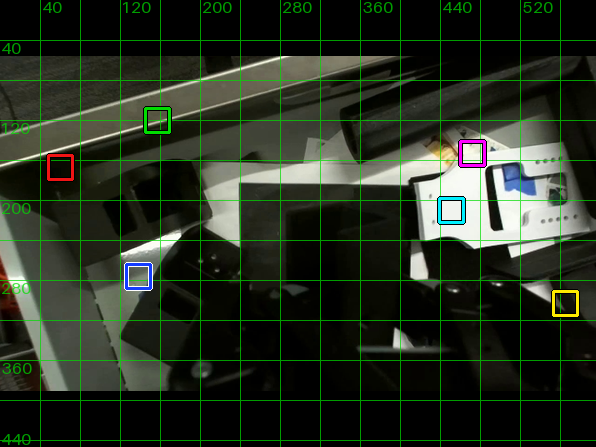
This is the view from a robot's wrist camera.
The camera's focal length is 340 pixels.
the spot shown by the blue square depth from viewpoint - 27 centimetres.
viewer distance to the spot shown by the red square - 25 centimetres.
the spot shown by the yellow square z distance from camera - 25 centimetres.
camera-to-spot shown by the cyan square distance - 25 centimetres.
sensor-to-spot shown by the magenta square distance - 26 centimetres.
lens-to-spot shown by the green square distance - 18 centimetres.
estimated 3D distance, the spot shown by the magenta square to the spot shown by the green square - 22 centimetres.
